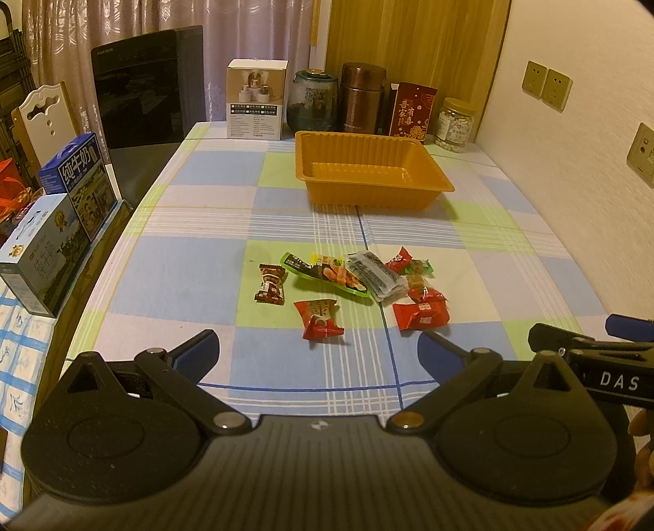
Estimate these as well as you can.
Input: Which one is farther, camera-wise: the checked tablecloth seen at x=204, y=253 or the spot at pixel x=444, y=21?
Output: spot at pixel x=444, y=21
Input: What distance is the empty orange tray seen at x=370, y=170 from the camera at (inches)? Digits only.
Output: 24.5
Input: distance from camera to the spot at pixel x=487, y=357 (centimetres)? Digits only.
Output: 8.6
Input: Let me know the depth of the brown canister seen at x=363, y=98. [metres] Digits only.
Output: 0.657
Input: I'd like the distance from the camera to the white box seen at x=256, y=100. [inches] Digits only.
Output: 24.2
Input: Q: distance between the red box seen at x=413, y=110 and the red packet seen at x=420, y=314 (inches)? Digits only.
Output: 22.7
